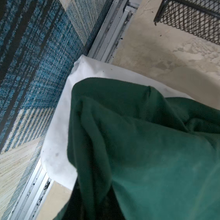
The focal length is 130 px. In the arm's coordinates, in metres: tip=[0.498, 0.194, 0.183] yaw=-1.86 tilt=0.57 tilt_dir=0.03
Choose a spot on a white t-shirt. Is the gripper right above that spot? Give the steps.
White t-shirt: pixel (57, 148)
Spot straight below the gripper: (91, 174)
Error right in the picture ~ -0.084 m
Error up in the picture ~ -0.019 m (measured in the arm's xy plane; from this camera angle, the point appears above the landing spot)
Picture right, in the arm's axes = (cos(yaw), sin(yaw)) = (cos(-1.86), sin(-1.86)) = (-0.285, -0.958)
Picture up, in the arm's axes = (-sin(yaw), cos(yaw)) = (0.958, -0.285)
Move = error right * picture right + error up * picture up = -0.084 * (-0.285, -0.958) + (-0.019) * (0.958, -0.285) = (0.006, 0.086) m
Goal = tip + move = (0.498, 0.194) + (0.006, 0.086) = (0.504, 0.280) m
Distance to move = sqrt(0.006**2 + 0.086**2) = 0.086 m
Lined up (within 0.02 m)? 0.086 >= 0.02, so no
